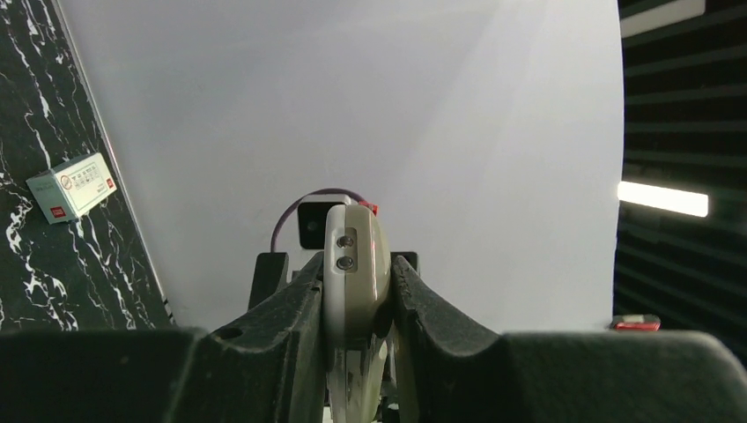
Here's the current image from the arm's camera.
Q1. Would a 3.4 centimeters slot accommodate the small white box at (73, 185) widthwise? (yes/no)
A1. No

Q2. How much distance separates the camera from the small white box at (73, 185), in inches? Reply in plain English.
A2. The small white box at (73, 185) sits 17.7 inches from the camera.

